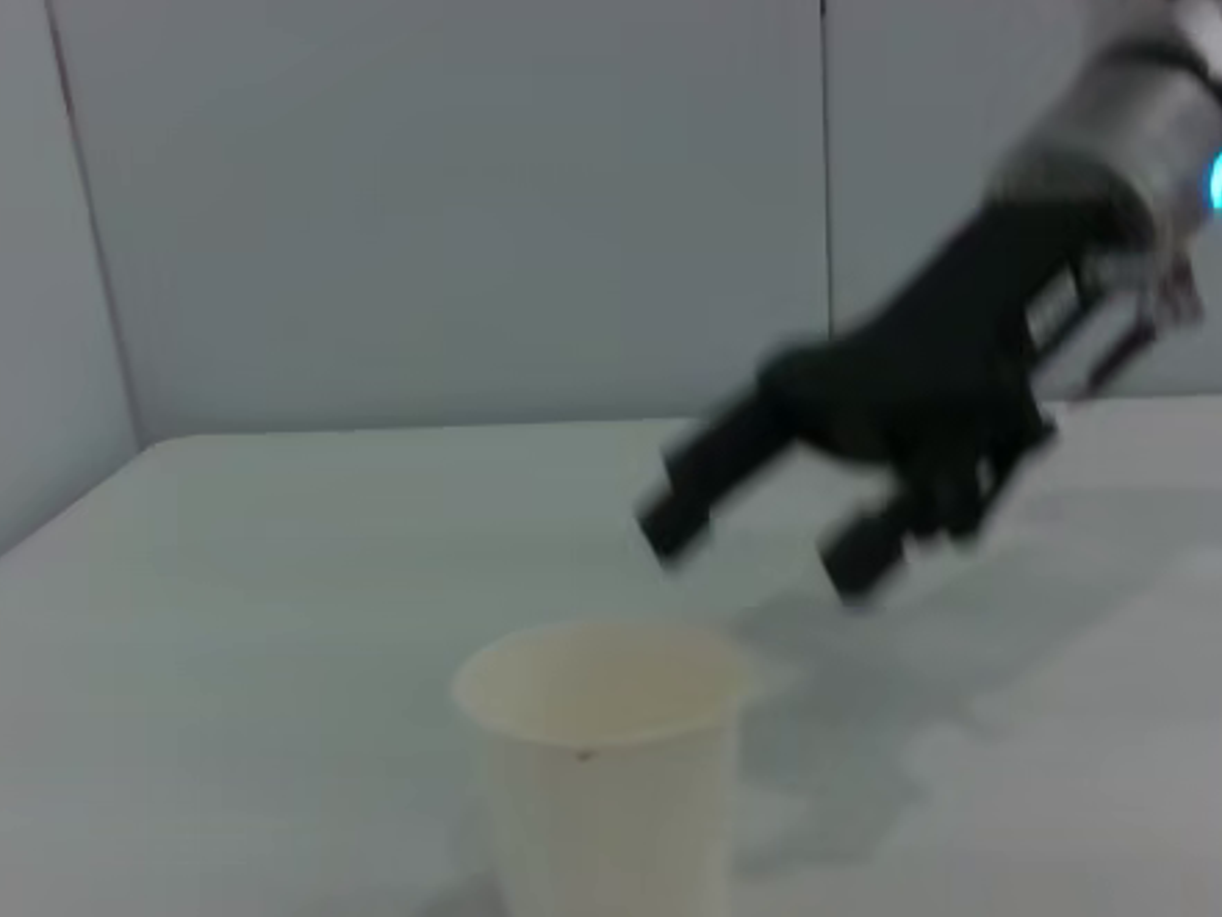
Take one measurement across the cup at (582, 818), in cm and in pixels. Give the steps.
Real size ≈ 5.9 cm
Endpoints: (486, 818), (732, 818)
Size in the image = 732 − 486 = 246 px
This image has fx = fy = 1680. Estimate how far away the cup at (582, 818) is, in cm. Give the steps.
Distance from the camera = focal length × real size ÷ size in the image = 1680 × 5.9 ÷ 246 = 40.3 cm
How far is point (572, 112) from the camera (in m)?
0.821
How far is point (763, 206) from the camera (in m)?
0.824
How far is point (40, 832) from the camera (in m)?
0.530
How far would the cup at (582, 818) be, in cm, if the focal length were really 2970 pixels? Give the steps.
Distance from the camera = focal length × real size ÷ size in the image = 2970 × 5.9 ÷ 246 = 71.2 cm
